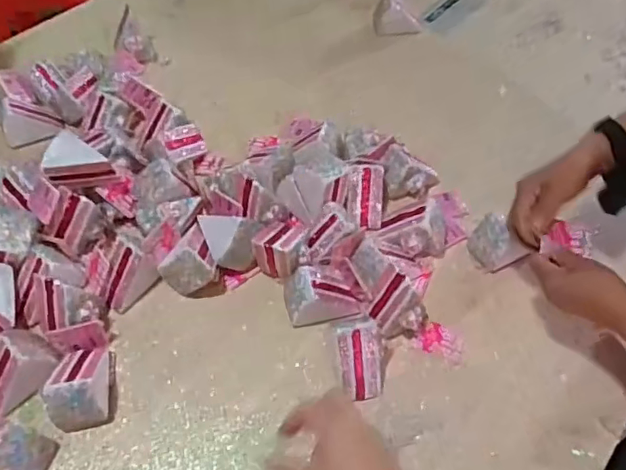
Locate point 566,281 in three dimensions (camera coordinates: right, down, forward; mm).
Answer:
(263, 48, 559)

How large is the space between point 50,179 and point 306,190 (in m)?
0.327

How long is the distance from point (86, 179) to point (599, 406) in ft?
2.251

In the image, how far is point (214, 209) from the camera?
0.763m

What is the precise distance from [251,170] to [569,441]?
512 millimetres

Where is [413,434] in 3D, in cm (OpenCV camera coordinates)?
(11.0, 21.8, 59.3)

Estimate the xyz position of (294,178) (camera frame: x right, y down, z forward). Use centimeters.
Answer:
(-2.5, -7.6, 72.9)

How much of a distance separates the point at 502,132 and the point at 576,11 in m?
0.268

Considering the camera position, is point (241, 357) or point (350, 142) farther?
point (350, 142)

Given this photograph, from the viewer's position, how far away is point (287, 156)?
77.5 centimetres

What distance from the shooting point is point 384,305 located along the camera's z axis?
2.078 feet

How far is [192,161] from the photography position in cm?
82.3

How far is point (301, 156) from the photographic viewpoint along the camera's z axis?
784 mm

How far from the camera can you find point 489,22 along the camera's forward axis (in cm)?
105.8

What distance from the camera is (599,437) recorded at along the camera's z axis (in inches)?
23.30

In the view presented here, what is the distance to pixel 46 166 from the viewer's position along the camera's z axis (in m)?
0.686

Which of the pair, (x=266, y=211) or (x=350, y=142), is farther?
(x=350, y=142)

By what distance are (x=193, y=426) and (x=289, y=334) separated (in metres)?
0.154

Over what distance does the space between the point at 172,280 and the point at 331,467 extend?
1.132 feet

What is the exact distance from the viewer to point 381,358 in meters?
0.613

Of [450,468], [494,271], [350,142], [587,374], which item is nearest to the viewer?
[450,468]

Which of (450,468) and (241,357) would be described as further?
(241,357)

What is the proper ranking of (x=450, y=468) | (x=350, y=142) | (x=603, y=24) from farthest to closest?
(x=603, y=24) > (x=350, y=142) > (x=450, y=468)
